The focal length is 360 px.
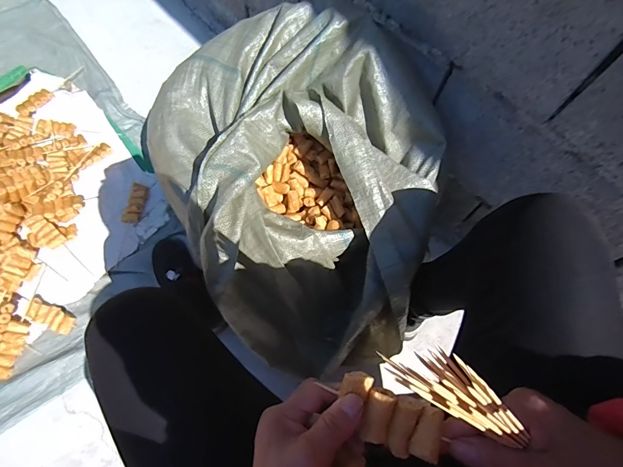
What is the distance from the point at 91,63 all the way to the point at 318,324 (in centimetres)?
105.0

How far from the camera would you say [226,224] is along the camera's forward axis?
0.601 metres

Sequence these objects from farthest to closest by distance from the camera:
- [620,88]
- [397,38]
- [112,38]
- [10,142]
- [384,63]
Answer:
[112,38]
[10,142]
[397,38]
[384,63]
[620,88]

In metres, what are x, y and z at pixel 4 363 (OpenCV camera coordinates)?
(-0.627, 0.266, 0.699)

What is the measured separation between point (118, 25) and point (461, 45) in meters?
1.127

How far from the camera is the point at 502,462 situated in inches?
10.36

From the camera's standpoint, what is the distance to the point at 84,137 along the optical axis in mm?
932

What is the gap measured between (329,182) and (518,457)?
1.809 ft

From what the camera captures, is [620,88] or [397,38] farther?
[397,38]

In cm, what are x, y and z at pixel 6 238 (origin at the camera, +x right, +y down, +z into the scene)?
(-68.2, 1.1, 75.1)

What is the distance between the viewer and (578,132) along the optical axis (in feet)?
1.725

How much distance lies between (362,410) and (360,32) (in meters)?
0.580

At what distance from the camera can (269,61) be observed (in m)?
0.643

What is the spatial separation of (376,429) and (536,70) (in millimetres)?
523

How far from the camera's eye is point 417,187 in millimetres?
616

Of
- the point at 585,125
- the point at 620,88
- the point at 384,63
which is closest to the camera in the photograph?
the point at 620,88

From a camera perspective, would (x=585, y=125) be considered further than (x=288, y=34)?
No

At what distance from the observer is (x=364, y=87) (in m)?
0.624

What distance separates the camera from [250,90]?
0.648 meters

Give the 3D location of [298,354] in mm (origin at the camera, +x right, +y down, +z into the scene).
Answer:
(-28, 238, 719)

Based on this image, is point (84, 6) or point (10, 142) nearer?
point (10, 142)

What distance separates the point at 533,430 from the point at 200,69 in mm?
715

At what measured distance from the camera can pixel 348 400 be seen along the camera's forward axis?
0.287 m
